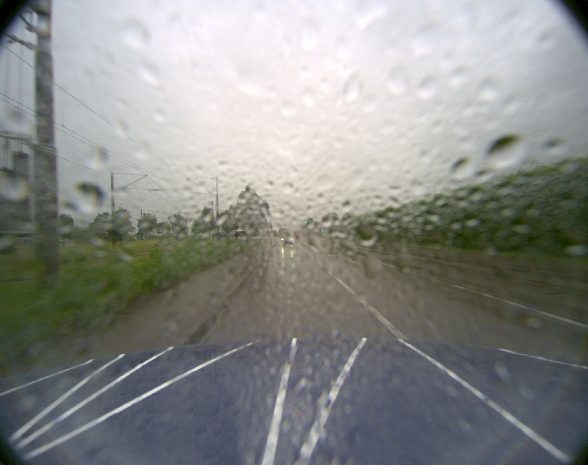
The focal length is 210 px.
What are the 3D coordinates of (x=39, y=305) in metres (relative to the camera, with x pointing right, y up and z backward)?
(-4.47, -1.24, -3.61)

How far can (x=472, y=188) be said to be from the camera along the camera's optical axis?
12126 millimetres

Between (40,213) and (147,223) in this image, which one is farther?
(147,223)

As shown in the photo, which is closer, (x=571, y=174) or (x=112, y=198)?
(x=571, y=174)

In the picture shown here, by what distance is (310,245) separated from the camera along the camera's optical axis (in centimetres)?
2633

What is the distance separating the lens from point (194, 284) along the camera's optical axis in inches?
254

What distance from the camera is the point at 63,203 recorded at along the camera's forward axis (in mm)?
4201

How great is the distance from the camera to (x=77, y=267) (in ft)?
20.7

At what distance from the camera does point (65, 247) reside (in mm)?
13153

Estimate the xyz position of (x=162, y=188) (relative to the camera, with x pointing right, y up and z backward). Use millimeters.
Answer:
(-12794, 4410, -19849)

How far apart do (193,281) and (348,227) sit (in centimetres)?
3171

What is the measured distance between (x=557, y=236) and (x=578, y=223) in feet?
2.33

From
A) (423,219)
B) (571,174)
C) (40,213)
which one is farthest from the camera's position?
(423,219)

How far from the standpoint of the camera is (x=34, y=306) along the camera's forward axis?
10.1 ft

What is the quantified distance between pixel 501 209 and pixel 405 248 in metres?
6.44

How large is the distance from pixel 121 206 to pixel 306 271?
5533cm

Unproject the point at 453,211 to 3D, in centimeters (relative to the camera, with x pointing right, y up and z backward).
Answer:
(1000, 147, -1308)

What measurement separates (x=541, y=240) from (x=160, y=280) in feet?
47.5

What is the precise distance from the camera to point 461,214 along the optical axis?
12.7 meters

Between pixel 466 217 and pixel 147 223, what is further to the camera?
pixel 147 223

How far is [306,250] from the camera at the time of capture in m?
18.6

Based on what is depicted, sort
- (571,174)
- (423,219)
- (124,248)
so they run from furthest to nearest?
(124,248), (423,219), (571,174)

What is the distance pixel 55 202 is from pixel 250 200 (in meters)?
20.4
